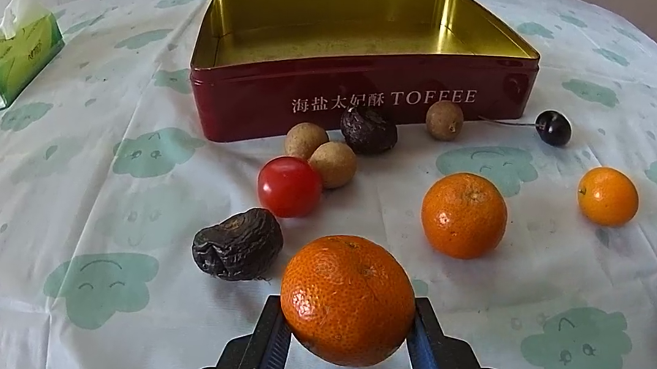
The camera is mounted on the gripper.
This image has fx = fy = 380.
> How broad is the mandarin in centimeters?
About 3.8cm.
> Nearer to camera: the mandarin, or the red tomato?
The mandarin.
> Does the shrivelled dark fruit measure less than 6cm from side to side?
Yes.
> what depth is the dark cherry at
Give it in centimeters.
About 22.8cm.
> Could you estimate how far the empty red toffee tin is from the camera in centimeters?
About 22.1cm.
